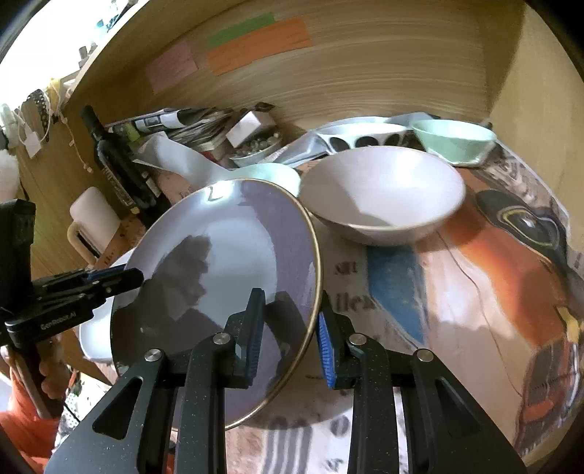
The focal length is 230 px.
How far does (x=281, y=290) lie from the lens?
0.125m

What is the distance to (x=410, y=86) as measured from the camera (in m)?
0.274

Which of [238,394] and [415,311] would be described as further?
[415,311]

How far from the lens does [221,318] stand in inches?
5.58

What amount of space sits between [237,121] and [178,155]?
0.120 meters

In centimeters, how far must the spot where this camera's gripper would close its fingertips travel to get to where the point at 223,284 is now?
5.5

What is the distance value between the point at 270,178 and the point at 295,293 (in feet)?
0.864

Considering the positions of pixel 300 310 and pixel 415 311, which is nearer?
pixel 300 310

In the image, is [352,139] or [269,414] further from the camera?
[352,139]

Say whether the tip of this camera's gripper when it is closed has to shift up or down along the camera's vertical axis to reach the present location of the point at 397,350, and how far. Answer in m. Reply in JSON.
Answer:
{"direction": "down", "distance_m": 0.037}

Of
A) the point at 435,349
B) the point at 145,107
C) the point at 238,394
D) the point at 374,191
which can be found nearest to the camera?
the point at 238,394

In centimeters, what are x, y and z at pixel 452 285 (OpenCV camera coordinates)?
(13.1, 3.4, 13.9)

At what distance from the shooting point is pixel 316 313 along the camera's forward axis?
0.098 metres

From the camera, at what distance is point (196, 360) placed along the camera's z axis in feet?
0.211

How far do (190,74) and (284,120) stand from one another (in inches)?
9.25

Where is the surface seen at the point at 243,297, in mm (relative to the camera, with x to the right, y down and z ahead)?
(-28, 37, 142)

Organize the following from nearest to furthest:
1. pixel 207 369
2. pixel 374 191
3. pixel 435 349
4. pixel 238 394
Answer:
1. pixel 207 369
2. pixel 238 394
3. pixel 435 349
4. pixel 374 191

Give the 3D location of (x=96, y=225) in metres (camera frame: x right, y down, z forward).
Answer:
(-0.363, -0.032, 0.319)

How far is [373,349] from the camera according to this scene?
0.228ft

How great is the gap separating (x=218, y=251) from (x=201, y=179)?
248 millimetres

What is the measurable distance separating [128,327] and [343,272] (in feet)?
0.642

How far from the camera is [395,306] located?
149mm

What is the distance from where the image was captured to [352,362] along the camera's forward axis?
0.224 feet

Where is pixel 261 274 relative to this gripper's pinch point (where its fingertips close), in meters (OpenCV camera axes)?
(-0.016, -0.016, 0.014)

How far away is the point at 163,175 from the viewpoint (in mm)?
359

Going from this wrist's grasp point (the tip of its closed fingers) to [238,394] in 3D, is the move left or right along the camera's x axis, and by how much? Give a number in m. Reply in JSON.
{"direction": "left", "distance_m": 0.025}
